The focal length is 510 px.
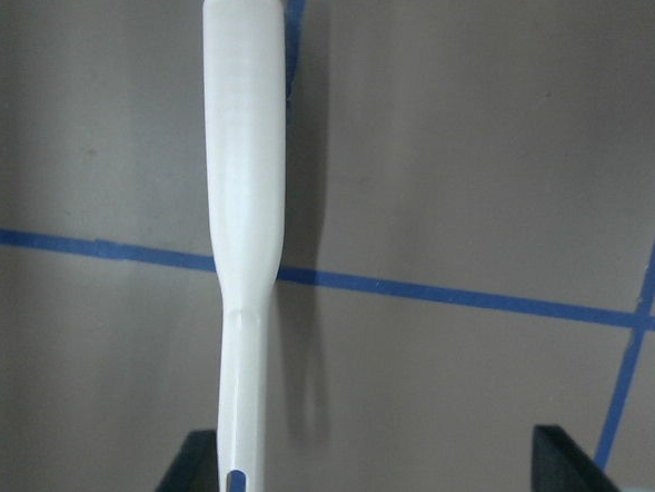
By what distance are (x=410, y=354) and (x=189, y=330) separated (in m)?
0.129

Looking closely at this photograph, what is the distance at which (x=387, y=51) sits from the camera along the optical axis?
0.269 metres

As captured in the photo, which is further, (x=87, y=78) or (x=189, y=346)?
(x=189, y=346)

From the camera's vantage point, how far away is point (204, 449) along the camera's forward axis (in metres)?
0.134

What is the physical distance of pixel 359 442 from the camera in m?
0.315

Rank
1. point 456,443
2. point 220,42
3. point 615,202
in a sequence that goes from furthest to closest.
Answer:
point 456,443, point 615,202, point 220,42

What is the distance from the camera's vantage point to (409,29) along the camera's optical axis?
0.267m

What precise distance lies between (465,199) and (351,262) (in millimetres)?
72

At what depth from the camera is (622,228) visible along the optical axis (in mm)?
290

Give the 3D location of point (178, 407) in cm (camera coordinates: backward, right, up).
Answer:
(-30.6, -8.8, -9.6)

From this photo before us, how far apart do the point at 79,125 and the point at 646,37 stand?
0.304m

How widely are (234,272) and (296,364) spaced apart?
70 millimetres

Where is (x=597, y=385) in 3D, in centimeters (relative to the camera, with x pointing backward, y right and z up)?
(-30.6, 16.3, -8.4)

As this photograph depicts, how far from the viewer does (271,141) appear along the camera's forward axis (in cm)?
26.9

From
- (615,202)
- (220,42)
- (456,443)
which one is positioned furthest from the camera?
(456,443)

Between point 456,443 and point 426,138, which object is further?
point 456,443

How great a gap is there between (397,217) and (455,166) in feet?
0.137

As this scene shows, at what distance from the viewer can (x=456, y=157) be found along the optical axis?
27.9 centimetres

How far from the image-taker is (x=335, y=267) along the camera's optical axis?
0.959 feet

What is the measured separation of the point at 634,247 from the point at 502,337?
9.2 cm

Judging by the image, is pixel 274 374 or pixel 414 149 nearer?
pixel 414 149

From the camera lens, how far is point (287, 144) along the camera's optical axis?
282 mm

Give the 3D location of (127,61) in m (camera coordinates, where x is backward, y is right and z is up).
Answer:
(-0.266, -0.103, 0.095)
